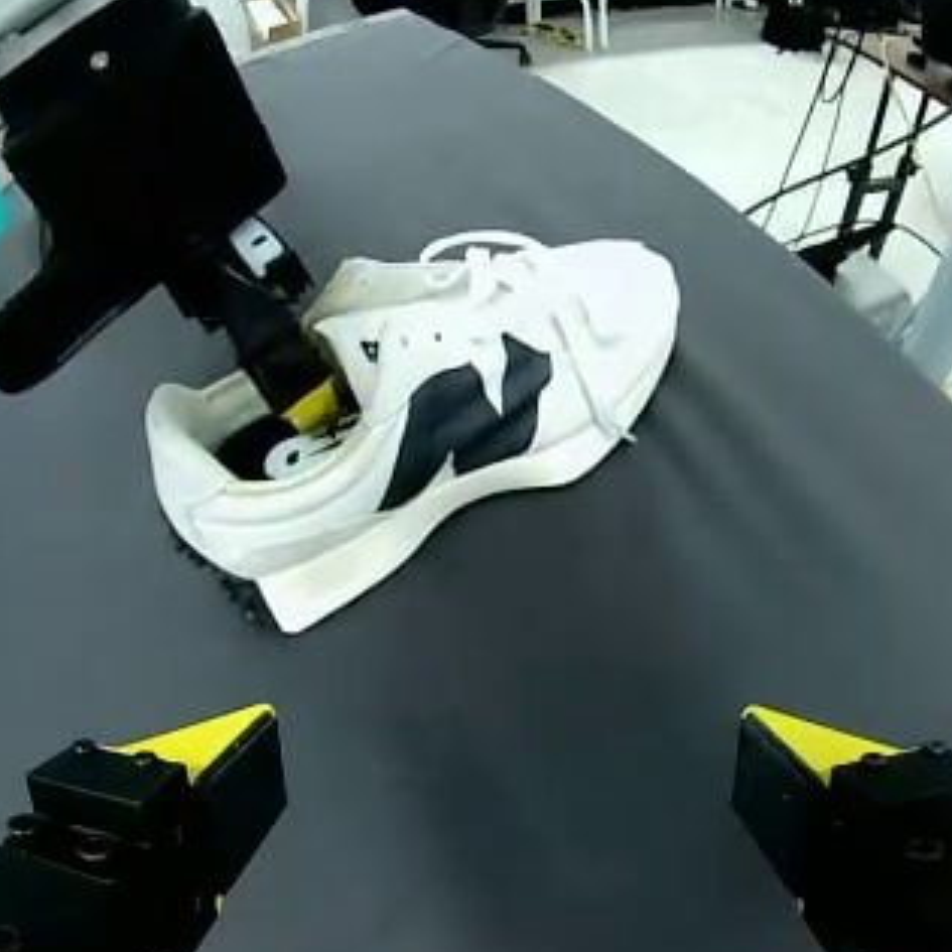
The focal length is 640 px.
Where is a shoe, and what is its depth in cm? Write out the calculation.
Location: (500, 370)
Edges: (348, 263), (476, 496)
Size in pixels = sqrt((476 - 348)^2 + (496 - 263)^2) = 266 px
True size ≈ 12.1 cm
Depth = focal length * true size / size in pixels = 640 * 12.1 / 266 = 29.1 cm
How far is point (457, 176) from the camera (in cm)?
50.1
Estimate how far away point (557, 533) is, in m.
0.306
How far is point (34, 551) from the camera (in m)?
0.319
